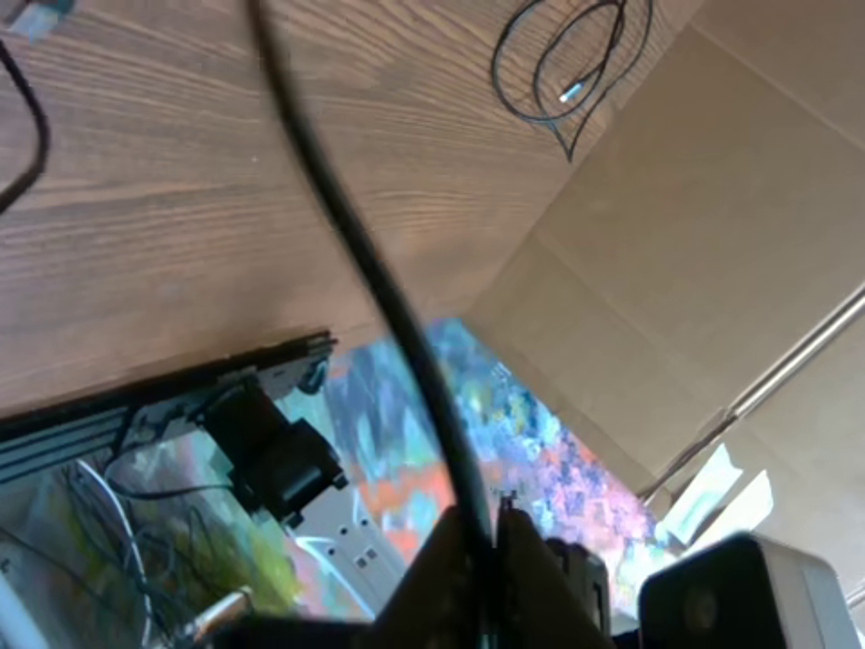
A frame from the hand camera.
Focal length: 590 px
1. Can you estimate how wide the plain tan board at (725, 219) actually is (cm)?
Around 41 cm across.
